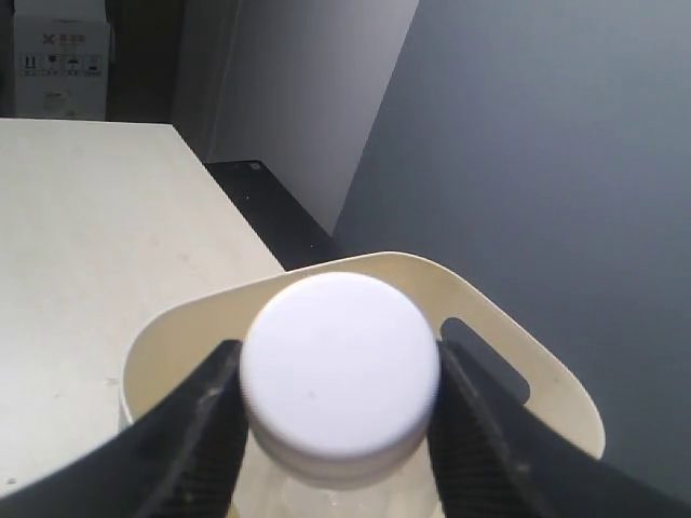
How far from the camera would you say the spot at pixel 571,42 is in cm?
62.0 centimetres
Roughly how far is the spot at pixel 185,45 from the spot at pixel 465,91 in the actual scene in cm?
124.6 centimetres
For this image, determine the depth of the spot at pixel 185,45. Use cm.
170.9 centimetres
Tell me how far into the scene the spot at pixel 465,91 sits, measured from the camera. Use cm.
74.5 centimetres
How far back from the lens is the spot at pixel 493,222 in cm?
72.6 centimetres
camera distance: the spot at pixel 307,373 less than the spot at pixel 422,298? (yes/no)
yes
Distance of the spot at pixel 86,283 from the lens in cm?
46.1 centimetres
